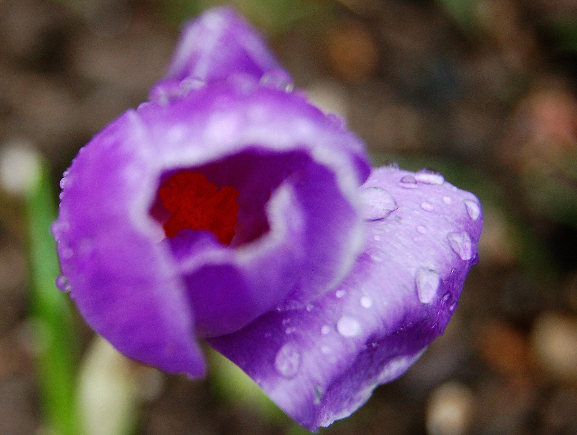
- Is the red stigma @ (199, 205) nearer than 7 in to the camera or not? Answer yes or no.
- yes
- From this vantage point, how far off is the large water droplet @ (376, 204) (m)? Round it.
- The camera is 0.09 m from the large water droplet @ (376, 204).
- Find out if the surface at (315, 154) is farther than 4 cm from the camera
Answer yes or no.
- yes
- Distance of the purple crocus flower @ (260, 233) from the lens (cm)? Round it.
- About 8 cm from the camera.
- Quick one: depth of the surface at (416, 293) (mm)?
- It's about 79 mm away.
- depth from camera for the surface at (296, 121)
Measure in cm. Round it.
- Maybe 7 cm.
